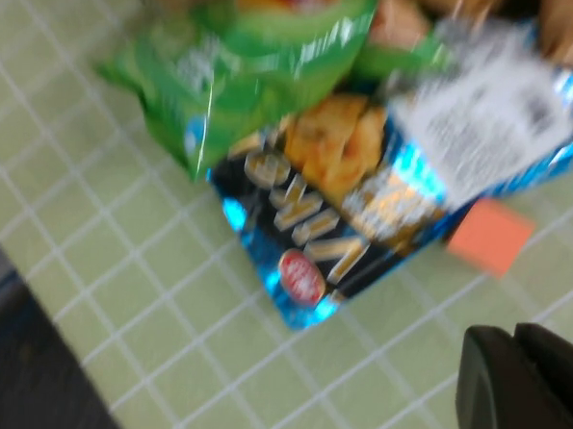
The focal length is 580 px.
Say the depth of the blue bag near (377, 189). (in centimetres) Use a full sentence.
Seen from the camera, the blue bag near (377, 189) lies at a depth of 33.7 cm.
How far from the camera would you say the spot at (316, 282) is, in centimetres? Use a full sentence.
The camera is separated from the spot at (316, 282) by 34.9 cm.
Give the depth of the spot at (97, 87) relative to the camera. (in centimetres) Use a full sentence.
In camera coordinates, the spot at (97, 87) has a depth of 44.5 cm.
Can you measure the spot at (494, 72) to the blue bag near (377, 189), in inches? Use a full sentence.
The straight-line distance between the spot at (494, 72) and the blue bag near (377, 189) is 3.6 in.
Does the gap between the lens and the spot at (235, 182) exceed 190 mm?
Yes.
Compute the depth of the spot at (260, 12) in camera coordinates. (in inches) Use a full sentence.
In this image, the depth of the spot at (260, 12) is roughly 12.3 in.
